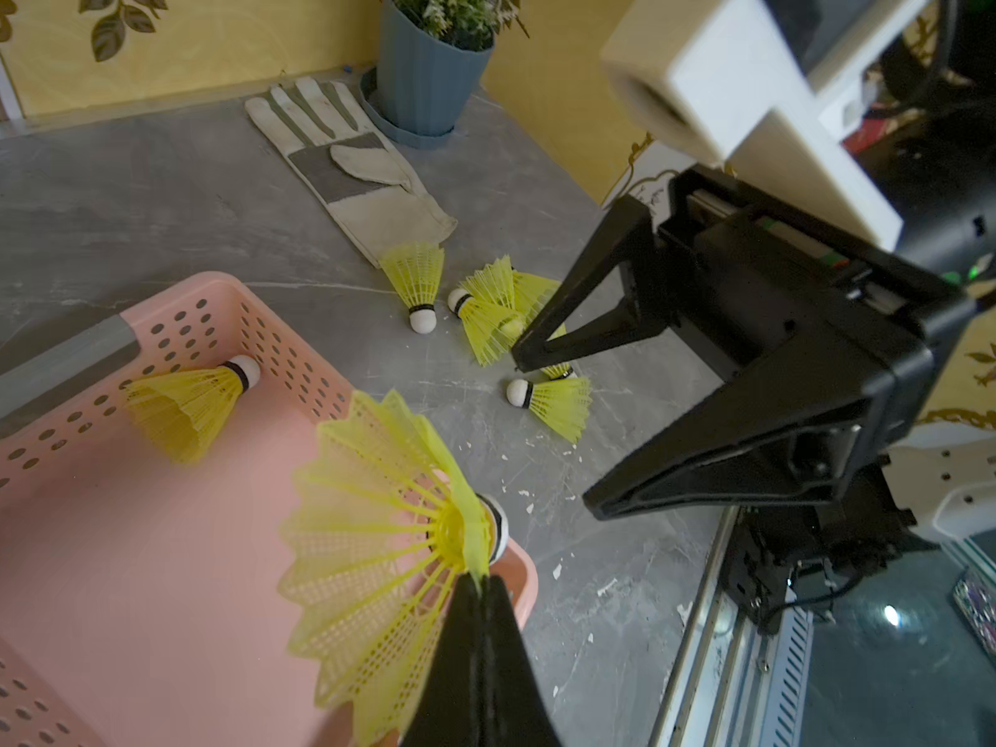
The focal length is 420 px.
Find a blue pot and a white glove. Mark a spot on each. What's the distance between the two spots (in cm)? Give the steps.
Blue pot: at (429, 73), depth: about 47.3 cm
White glove: at (350, 164), depth: about 47.6 cm
Difference in the image plane: about 13.1 cm
Depth difference = 47.6 - 47.3 = 0.3 cm
Total distance = sqrt(difference in the image plane^2 + depth difference^2) = sqrt(13.1^2 + 0.3^2) = 13.1 cm
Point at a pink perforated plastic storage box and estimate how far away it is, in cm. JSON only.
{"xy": [80, 613], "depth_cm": 24.1}
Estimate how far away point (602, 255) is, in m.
0.162
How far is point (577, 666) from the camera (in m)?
0.340
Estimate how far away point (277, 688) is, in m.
0.260
